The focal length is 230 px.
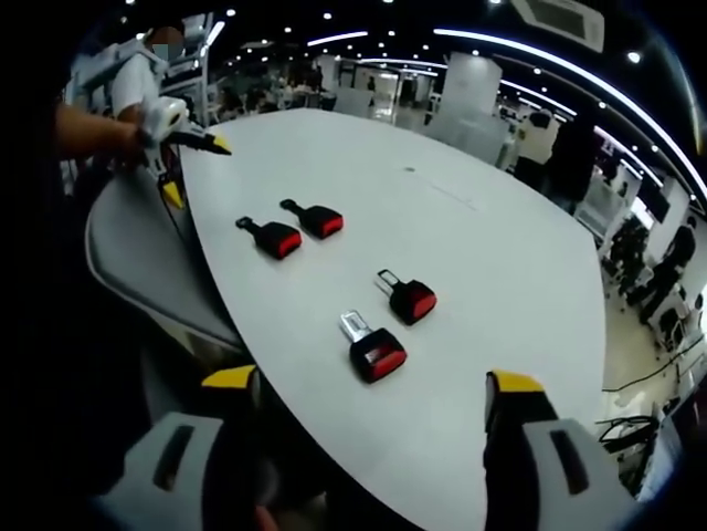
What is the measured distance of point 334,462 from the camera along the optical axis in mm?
167

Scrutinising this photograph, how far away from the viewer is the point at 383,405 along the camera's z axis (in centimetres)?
21.5

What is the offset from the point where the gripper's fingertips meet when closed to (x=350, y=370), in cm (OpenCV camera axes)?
(-1.5, 4.9, 11.5)

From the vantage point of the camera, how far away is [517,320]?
30.7 centimetres

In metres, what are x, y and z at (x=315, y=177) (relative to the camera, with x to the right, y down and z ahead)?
(-0.117, -0.239, 0.566)

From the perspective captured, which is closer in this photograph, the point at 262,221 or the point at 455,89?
the point at 262,221

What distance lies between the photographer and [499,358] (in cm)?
26.0

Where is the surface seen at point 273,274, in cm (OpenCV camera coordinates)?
(-12.6, 0.7, 32.2)

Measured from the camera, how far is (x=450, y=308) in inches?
12.35

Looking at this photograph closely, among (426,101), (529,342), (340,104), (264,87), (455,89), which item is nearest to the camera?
(529,342)

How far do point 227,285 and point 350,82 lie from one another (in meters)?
5.729

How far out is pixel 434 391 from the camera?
22.9 cm

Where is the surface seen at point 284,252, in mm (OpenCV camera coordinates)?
(-115, -26, 340)

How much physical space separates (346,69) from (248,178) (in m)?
5.426

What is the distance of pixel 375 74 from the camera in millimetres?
3897

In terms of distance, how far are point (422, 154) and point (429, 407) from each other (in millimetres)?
900

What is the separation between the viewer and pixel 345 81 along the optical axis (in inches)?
159.21

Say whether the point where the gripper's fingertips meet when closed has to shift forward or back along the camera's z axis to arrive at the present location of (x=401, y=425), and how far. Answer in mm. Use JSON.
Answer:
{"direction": "forward", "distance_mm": 74}

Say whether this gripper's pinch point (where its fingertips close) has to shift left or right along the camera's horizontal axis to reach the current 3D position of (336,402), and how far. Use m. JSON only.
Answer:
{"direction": "left", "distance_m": 0.029}

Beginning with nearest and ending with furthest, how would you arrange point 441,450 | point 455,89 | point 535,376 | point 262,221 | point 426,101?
point 441,450, point 535,376, point 262,221, point 455,89, point 426,101

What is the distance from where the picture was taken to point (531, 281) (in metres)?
0.377

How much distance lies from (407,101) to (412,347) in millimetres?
5599

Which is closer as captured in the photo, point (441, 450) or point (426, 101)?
point (441, 450)

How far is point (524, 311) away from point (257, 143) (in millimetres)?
1047

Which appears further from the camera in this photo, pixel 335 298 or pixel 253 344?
pixel 335 298

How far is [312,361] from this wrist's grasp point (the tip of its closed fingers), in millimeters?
136

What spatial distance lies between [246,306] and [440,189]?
1.840ft
